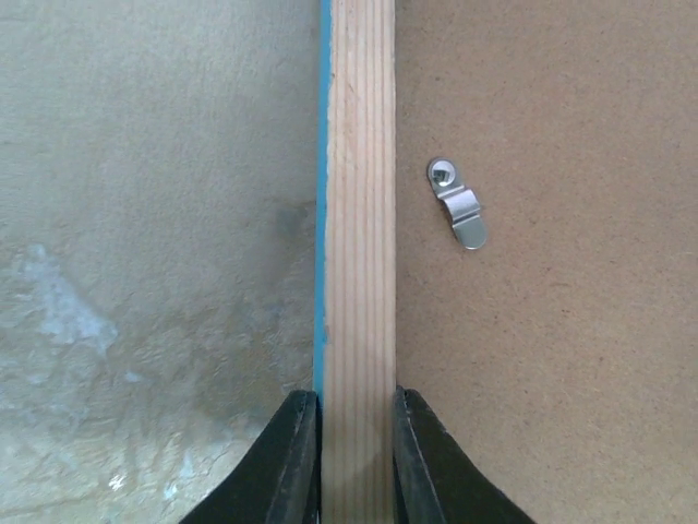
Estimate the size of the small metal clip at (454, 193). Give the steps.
Physical size ≈ 3.1 cm
Edges: (437, 159), (480, 246)
Apparent size = sqrt((480 - 437)^2 + (246 - 159)^2) = 97 px
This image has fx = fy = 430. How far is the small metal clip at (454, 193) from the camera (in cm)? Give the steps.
Depth = focal length * physical size / apparent size = 430 * 3.1 / 97 = 13.7 cm
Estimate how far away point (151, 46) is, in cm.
12.5
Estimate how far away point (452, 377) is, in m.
0.134
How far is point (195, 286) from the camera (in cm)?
12.5
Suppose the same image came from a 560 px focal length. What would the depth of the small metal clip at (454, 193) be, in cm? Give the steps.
Depth = focal length * physical size / apparent size = 560 * 3.1 / 97 = 17.9 cm
